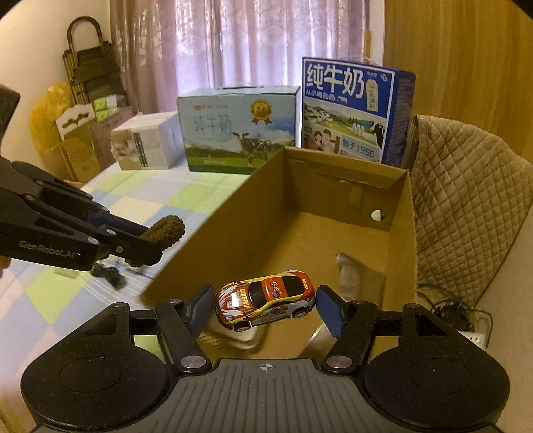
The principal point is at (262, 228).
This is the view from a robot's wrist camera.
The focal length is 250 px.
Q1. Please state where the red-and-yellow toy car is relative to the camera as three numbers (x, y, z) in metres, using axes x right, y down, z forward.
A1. [-0.010, 0.039, 0.128]

